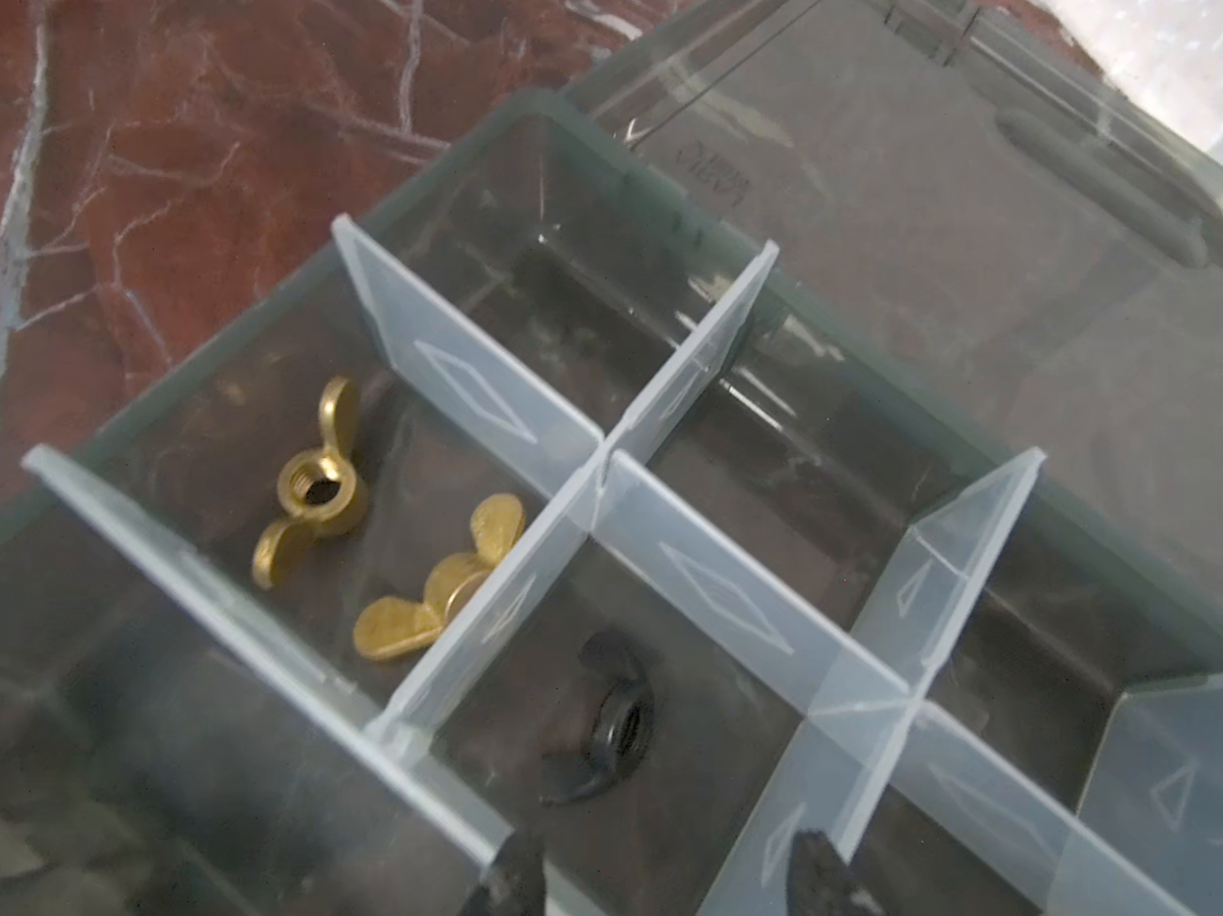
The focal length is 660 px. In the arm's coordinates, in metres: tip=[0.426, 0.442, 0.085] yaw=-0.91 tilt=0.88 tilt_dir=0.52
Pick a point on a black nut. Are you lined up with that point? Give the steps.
Black nut: pixel (612, 734)
Going straight down, the gripper lands at: (603, 836)
Offset right in the image ≈ 0.001 m
Offset up in the image ≈ 0.021 m
Image right, in the arm's axes = (cos(yaw), sin(yaw)) = (cos(-0.91), sin(-0.91)) = (0.614, -0.790)
Image up, in the arm's axes = (-sin(yaw), cos(yaw)) = (0.790, 0.614)
Move = offset right * image right + offset up * image up = 0.001 * (0.614, -0.790) + 0.021 * (0.790, 0.614) = (0.017, 0.012) m
Target = tip + move = (0.426, 0.442) + (0.017, 0.012) = (0.443, 0.454) m
Length of the move = sqrt(0.017^2 + 0.012^2) = 0.021 m
Lined up (within 0.02 m)? 0.021 >= 0.02, so no
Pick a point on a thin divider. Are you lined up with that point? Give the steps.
Thin divider: pixel (499, 607)
Going straight down, the gripper lands at: (603, 836)
Offset right in the image ≈ -0.025 m
Offset up in the image ≈ 0.040 m
Image right, in the arm's axes = (cos(yaw), sin(yaw)) = (cos(-0.91), sin(-0.91)) = (0.614, -0.790)
Image up, in the arm's axes = (-sin(yaw), cos(yaw)) = (0.790, 0.614)
Move = offset right * image right + offset up * image up = -0.025 * (0.614, -0.790) + 0.040 * (0.790, 0.614) = (0.016, 0.044) m
Target = tip + move = (0.426, 0.442) + (0.016, 0.044) = (0.442, 0.486) m
Length of the move = sqrt(0.016^2 + 0.044^2) = 0.047 m
Lined up (within 0.02 m)? 0.047 >= 0.02, so no
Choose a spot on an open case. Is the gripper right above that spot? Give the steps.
Open case: pixel (769, 463)
Going straight down, the gripper lands at: (603, 836)
Offset right in the image ≈ 0.047 m
Offset up in the image ≈ 0.093 m
Image right, in the arm's axes = (cos(yaw), sin(yaw)) = (cos(-0.91), sin(-0.91)) = (0.614, -0.790)
Image up, in the arm's axes = (-sin(yaw), cos(yaw)) = (0.790, 0.614)
Move = offset right * image right + offset up * image up = 0.047 * (0.614, -0.790) + 0.093 * (0.790, 0.614) = (0.102, 0.020) m
Target = tip + move = (0.426, 0.442) + (0.102, 0.020) = (0.528, 0.462) m
Length of the move = sqrt(0.102^2 + 0.020^2) = 0.104 m
Lined up (within 0.02 m)? 0.104 >= 0.02, so no
